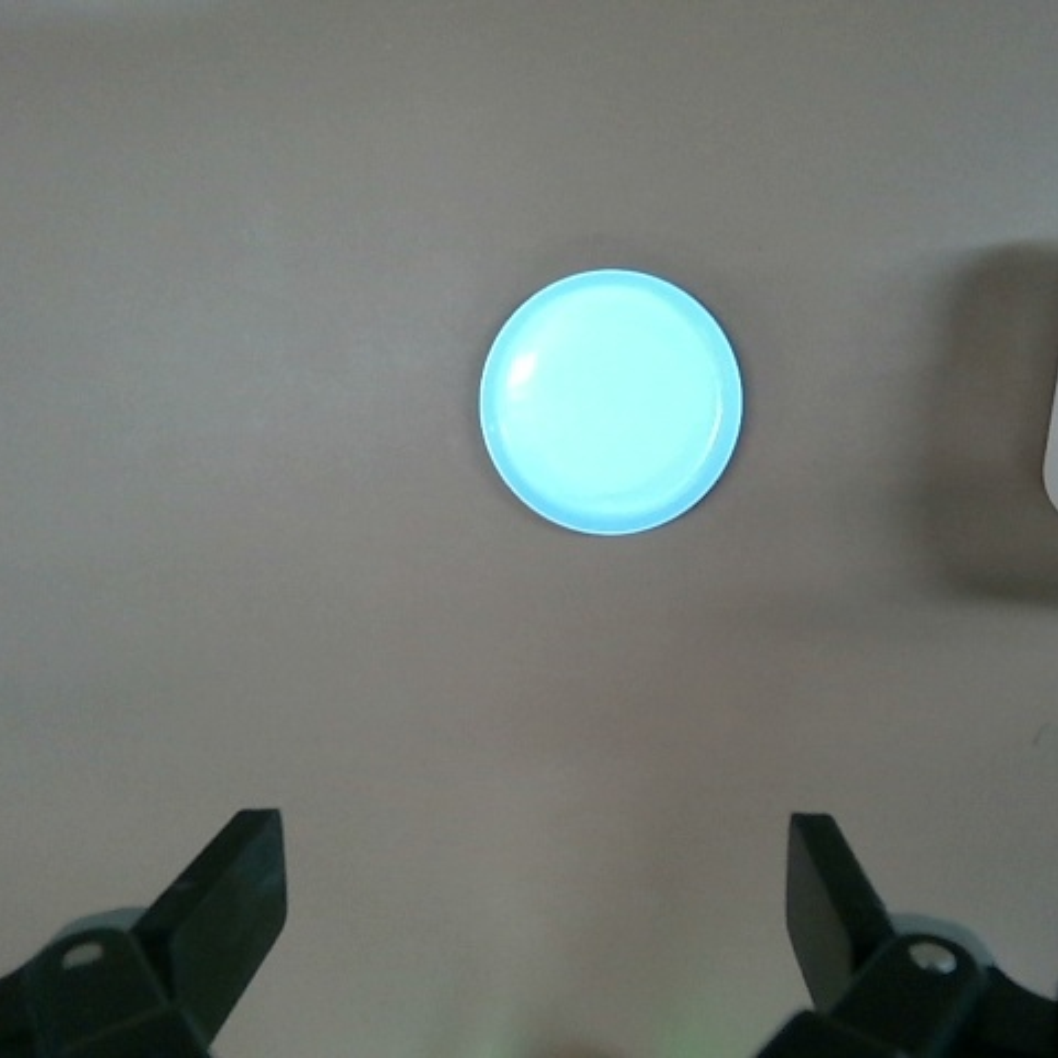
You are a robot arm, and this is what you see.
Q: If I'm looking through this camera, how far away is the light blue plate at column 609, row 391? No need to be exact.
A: 615 millimeters
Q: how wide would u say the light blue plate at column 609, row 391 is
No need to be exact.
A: 185 millimeters
